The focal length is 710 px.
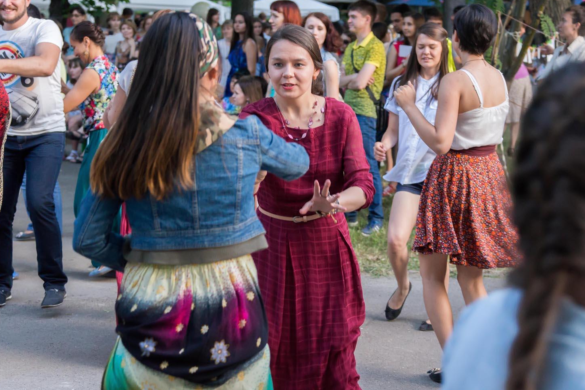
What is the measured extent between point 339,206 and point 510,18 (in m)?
4.48

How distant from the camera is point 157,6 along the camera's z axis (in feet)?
61.4

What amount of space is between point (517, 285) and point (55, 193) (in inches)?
206

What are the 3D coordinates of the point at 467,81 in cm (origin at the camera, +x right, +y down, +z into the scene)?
(86, -56, 348)

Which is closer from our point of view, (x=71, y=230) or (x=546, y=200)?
(x=546, y=200)

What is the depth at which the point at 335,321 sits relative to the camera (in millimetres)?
3122

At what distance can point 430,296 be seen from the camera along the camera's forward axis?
3.82 m

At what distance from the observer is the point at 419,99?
489 cm

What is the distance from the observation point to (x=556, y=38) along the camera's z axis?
7.05 meters

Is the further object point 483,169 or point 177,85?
point 483,169

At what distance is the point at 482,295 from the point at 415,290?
5.71 feet

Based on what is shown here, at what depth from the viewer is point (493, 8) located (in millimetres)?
6836

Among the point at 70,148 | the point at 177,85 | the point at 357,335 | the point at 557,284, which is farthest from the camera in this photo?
the point at 70,148

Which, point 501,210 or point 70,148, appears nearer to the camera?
point 501,210

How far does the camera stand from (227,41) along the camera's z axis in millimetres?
11659

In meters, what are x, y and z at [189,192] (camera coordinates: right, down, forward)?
(-0.30, -0.01, 2.06)

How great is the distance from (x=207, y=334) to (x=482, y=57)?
7.51ft

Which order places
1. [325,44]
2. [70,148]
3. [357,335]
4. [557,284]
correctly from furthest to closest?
1. [70,148]
2. [325,44]
3. [357,335]
4. [557,284]

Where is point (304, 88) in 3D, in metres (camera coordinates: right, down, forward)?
(0.05, -0.48, 3.18)

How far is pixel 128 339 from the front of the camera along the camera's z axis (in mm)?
2092

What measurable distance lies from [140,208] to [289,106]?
1.29 metres

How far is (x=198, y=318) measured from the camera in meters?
2.06

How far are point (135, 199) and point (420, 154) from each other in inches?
110
